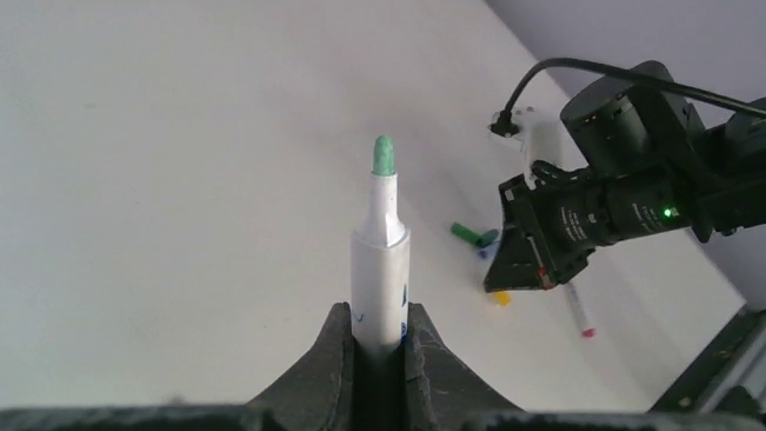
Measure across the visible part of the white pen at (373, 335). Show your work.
Real span ≈ 1.1 cm
Opposite edges: (353, 335), (402, 336)
Apparent span = √((402 − 353)² + (336 − 335)²) = 49 px
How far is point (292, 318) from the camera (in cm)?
42.8
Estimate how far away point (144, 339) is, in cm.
37.3
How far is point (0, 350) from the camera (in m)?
0.334
